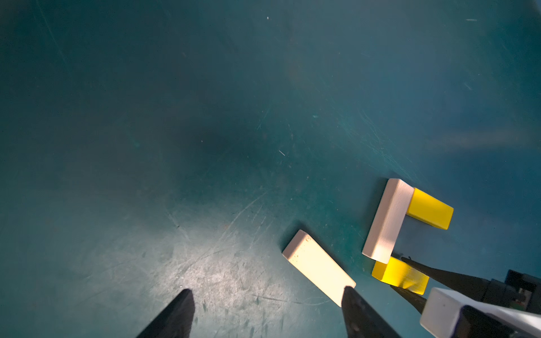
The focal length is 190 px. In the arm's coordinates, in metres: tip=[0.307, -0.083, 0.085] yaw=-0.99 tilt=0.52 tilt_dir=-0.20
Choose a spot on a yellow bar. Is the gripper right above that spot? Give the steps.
Yellow bar: pixel (427, 209)
Where the gripper would land: (238, 227)
Error right in the image ~ 0.227 m
Error up in the image ~ -0.008 m (measured parallel to the ground, though from here the point appears above the landing spot)
Image right, in the arm's axes = (cos(yaw), sin(yaw)) = (cos(-0.99), sin(-0.99)) = (0.549, -0.836)
Image up, in the arm's axes = (-sin(yaw), cos(yaw)) = (0.836, 0.549)
Move = error right * image right + error up * image up = 0.227 * (0.549, -0.836) + (-0.008) * (0.836, 0.549) = (0.118, -0.194) m
New position = tip + move = (0.307, -0.083) + (0.118, -0.194) = (0.425, -0.277) m
Length of the move = sqrt(0.118**2 + (-0.194)**2) = 0.227 m
Lined up (within 0.02 m)? 0.227 >= 0.02, so no
